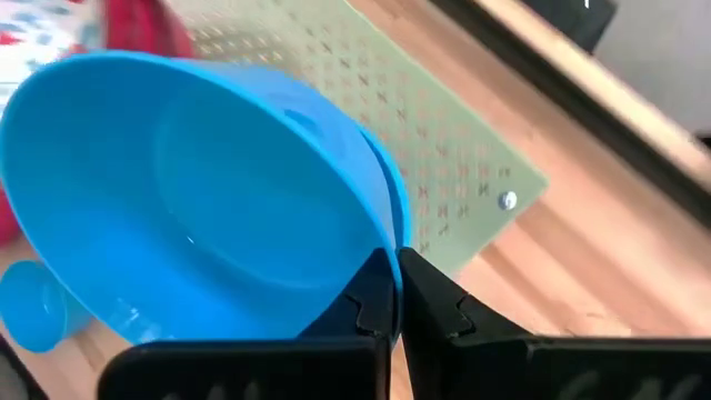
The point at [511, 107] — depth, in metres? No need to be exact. 0.32 m or so.
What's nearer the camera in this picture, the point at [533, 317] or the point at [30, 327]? Should be the point at [533, 317].
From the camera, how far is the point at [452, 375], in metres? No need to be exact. Roughly 0.06 m.
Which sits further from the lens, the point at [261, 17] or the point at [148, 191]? The point at [261, 17], by depth.
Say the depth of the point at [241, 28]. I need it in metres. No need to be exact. 0.24 m or so.
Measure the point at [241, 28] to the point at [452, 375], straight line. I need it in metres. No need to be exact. roughly 0.25 m
